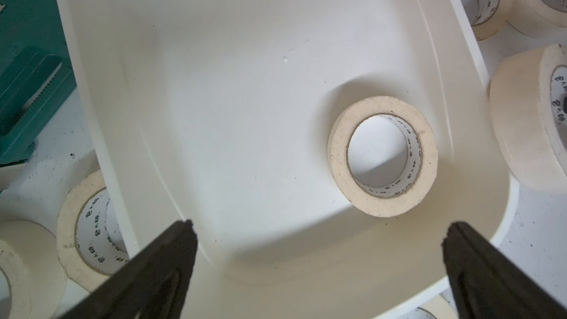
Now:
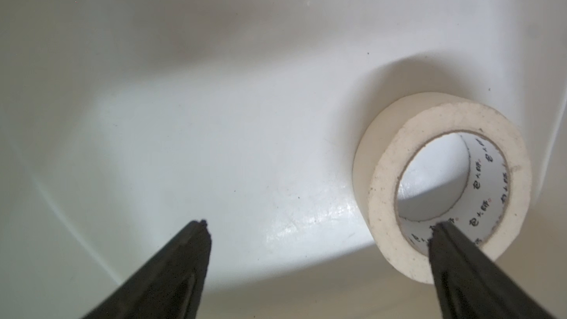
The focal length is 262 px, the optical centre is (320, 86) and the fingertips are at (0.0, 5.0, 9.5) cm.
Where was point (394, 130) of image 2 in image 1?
[339, 119]
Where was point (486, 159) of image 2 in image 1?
[409, 133]
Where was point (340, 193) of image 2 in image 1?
[322, 171]
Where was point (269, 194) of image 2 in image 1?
[276, 178]
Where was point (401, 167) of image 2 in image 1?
[347, 139]
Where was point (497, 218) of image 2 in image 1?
[419, 167]
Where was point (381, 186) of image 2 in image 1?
[337, 153]
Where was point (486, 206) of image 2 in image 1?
[414, 164]
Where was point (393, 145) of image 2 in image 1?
[339, 127]
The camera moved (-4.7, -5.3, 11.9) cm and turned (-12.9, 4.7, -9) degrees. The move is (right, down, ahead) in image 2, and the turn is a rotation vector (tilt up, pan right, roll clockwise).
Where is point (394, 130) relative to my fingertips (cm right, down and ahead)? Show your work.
In image 1: (339, 119)
Lens distortion: small
With the camera's turn undone = (339, 119) rotated by (12.9, -4.7, 9) degrees = (317, 61)
Shift in x = 317 − 394 = -77 px
Pixels from centre = 317 − 320 = -3 px
Depth = (focal length × move right − pixels from centre × move ahead) ÷ shift = (262 × (-4.7) − (-3) × 11.9) ÷ (-77) = (-1231.4 − (-35.7)) ÷ (-77) = -1195.7 ÷ (-77) = 15.5 cm
Right of the camera ≈ 4.3 cm
Down from the camera ≈ 2.4 cm
From the fingertips = (right, down, depth) − fingertips = (4.3, 2.4, 15.5) − (0.0, 5.0, 9.5) = (4.3, -2.6, 6.0) cm
Is that point where the fingertips would close? no
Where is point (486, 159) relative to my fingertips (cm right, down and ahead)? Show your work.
In image 1: (409, 133)
Lens distortion: small
With the camera's turn undone = (409, 133) rotated by (12.9, -4.7, 9) degrees = (381, 84)
Shift in x = 381 − 486 = -105 px
Pixels from centre = 381 − 320 = 61 px
Depth = (focal length × move right − pixels from centre × move ahead) ÷ shift = (262 × (-4.7) − 61 × 11.9) ÷ (-105) = (-1231.4 − 725.9) ÷ (-105) = -1957.3 ÷ (-105) = 18.6 cm
Right of the camera ≈ 11.7 cm
Down from the camera ≈ 4.9 cm
From the fingertips = (right, down, depth) − fingertips = (11.7, 4.9, 18.6) − (0.0, 5.0, 9.5) = (11.7, -0.1, 9.1) cm
Is that point where the fingertips would close? no
